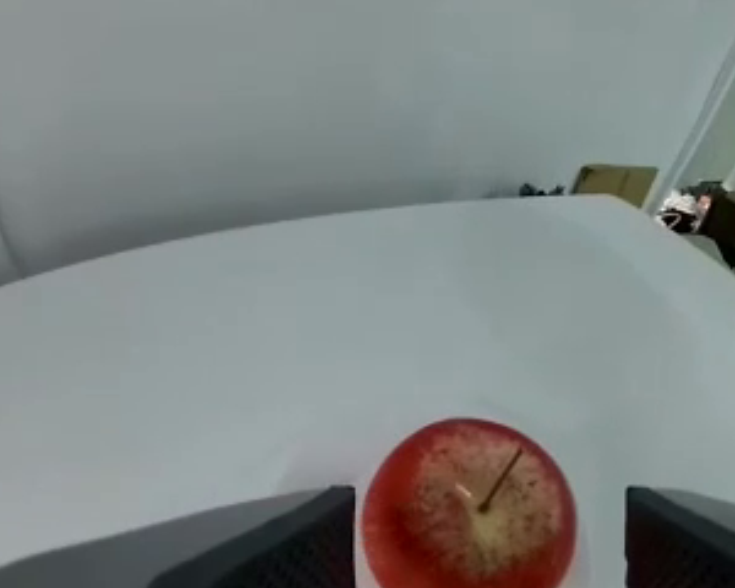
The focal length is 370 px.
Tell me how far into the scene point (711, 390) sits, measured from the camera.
The camera is 23 cm from point (711, 390).
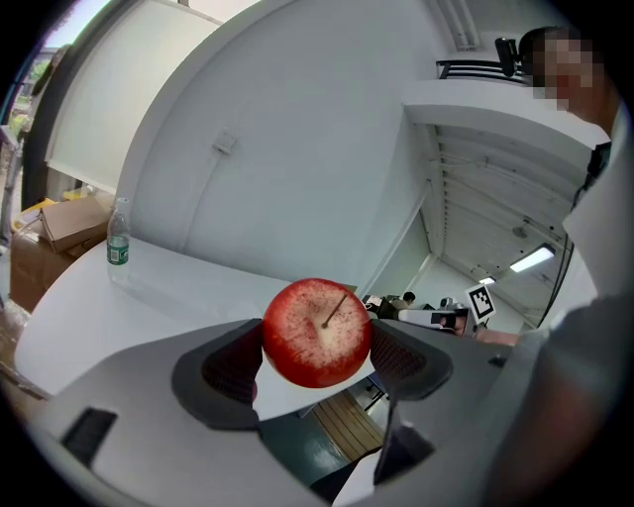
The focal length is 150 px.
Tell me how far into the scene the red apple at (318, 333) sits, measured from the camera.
The camera is 8 cm from the red apple at (318, 333).
